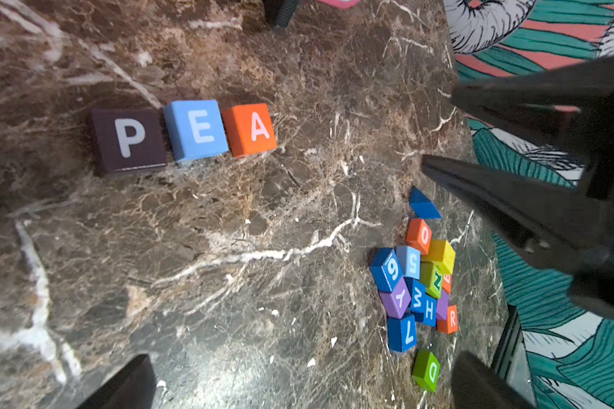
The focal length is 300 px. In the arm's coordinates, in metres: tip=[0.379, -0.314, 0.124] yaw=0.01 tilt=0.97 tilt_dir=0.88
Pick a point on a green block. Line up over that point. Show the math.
Green block: at (425, 370)
Spot straight below the gripper: (173, 325)
Gap right in the picture ≈ 0.270 m
Gap up in the picture ≈ -0.073 m
Picture right, in the arm's axes = (cos(yaw), sin(yaw)) = (cos(0.01), sin(0.01)) = (1.000, 0.010)
Picture up, in the arm's axes = (-sin(yaw), cos(yaw)) = (-0.010, 1.000)
Move = gap right * picture right + gap up * picture up = 0.270 * (1.000, 0.010) + (-0.073) * (-0.010, 1.000) = (0.271, -0.070) m
New position = tip + move = (0.379, -0.314) + (0.271, -0.070) = (0.650, -0.384) m
Distance to move = sqrt(0.271^2 + (-0.070)^2) = 0.280 m
Lined up to begin with (within 0.02 m)? 0.280 >= 0.02, so no
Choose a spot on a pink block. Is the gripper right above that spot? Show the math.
Pink block: at (395, 299)
Spot straight below the gripper: (173, 325)
Gap right in the picture ≈ 0.209 m
Gap up in the picture ≈ 0.000 m
Picture right, in the arm's axes = (cos(yaw), sin(yaw)) = (cos(0.01), sin(0.01)) = (1.000, 0.010)
Picture up, in the arm's axes = (-sin(yaw), cos(yaw)) = (-0.010, 1.000)
Move = gap right * picture right + gap up * picture up = 0.209 * (1.000, 0.010) + 0.000 * (-0.010, 1.000) = (0.209, 0.002) m
New position = tip + move = (0.379, -0.314) + (0.209, 0.002) = (0.588, -0.312) m
Distance to move = sqrt(0.209^2 + 0.002^2) = 0.209 m
Lined up (within 0.02 m)? 0.209 >= 0.02, so no
